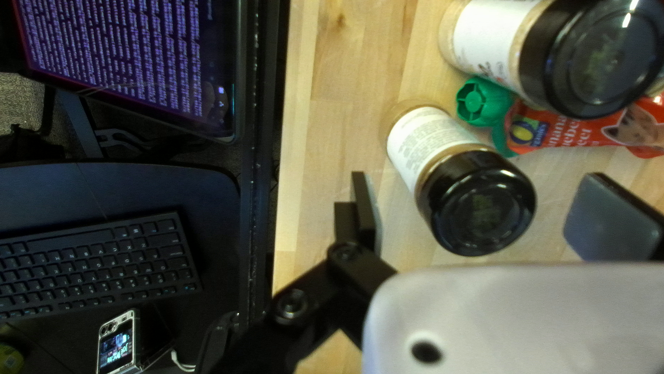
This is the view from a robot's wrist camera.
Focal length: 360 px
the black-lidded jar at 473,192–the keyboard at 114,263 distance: 0.493 m
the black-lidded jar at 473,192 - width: 0.042 m
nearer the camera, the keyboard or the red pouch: the red pouch
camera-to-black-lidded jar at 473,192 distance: 0.144 m
